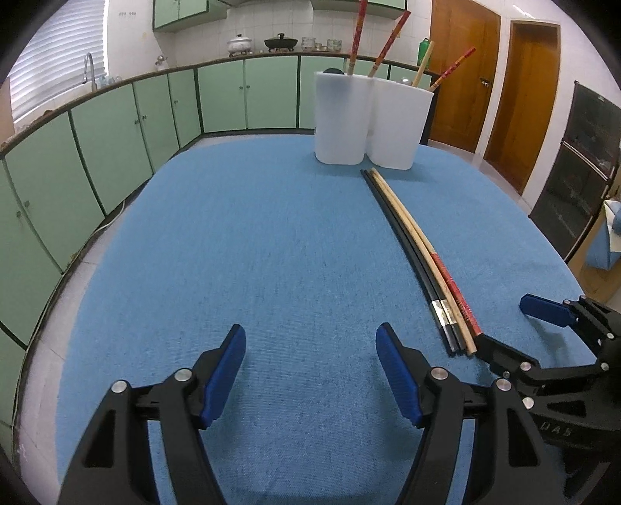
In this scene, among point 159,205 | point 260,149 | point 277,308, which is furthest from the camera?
point 260,149

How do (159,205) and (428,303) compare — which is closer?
(428,303)

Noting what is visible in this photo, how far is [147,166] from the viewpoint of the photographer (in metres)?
1.207

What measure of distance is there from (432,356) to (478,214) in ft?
0.702

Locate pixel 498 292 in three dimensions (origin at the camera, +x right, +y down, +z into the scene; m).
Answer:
(0.164, 0.024, 0.158)

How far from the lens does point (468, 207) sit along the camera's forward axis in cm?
24.7

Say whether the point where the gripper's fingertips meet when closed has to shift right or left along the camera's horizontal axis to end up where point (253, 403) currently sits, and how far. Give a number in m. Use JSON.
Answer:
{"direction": "left", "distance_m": 0.029}

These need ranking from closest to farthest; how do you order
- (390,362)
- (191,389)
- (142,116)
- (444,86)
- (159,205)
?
(191,389)
(390,362)
(159,205)
(142,116)
(444,86)

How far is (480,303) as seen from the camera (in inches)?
5.94

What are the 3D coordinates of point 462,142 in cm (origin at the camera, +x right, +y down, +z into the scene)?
(181.3, -145.3, 213.7)

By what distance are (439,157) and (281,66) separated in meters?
1.814

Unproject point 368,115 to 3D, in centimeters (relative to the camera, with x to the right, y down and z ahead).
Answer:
(7.1, -18.1, 24.2)

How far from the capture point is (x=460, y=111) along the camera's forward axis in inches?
73.16

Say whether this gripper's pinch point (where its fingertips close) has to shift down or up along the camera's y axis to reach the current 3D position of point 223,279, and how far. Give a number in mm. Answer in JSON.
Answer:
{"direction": "up", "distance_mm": 24}

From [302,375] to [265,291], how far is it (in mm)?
61

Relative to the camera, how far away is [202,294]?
0.492 ft

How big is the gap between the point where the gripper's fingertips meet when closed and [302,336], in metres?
0.009

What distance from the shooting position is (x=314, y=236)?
192mm

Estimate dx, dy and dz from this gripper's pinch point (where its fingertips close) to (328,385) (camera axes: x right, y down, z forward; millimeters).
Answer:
(10, 29, -16)

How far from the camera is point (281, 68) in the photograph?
143.7 centimetres

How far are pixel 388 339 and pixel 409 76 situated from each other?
2146mm

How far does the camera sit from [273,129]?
6.161ft

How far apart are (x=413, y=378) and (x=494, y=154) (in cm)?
314.3

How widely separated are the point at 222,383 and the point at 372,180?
0.836 ft

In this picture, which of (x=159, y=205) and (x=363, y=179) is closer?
(x=159, y=205)

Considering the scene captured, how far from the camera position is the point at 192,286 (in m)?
0.154
